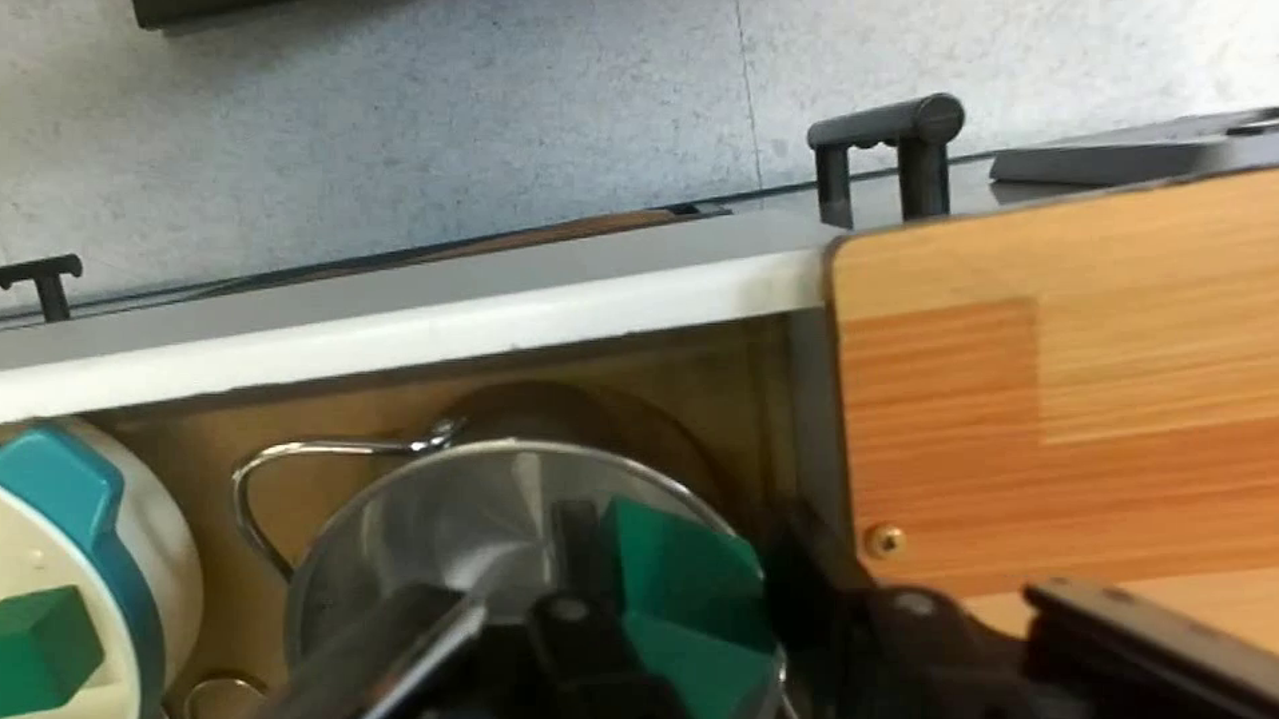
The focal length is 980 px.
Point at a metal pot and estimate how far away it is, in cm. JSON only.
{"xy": [532, 444], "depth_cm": 23.4}
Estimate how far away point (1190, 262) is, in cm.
17.8
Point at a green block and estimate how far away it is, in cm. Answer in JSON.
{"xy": [28, 651], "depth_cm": 30.9}
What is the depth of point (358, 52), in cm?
73.7
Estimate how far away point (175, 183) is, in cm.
78.4
